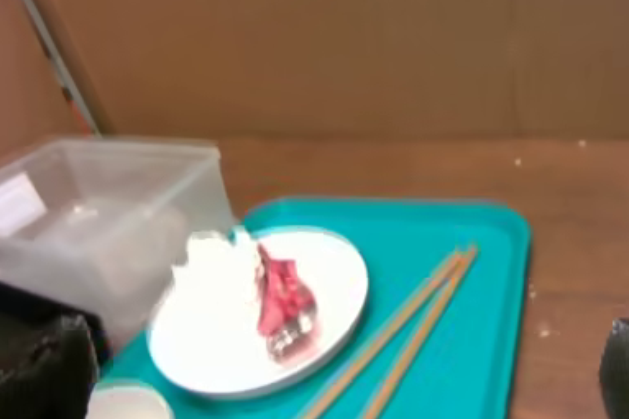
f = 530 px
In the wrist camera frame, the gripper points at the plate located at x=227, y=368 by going down.
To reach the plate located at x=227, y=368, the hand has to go left.
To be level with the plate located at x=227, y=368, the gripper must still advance 226mm.
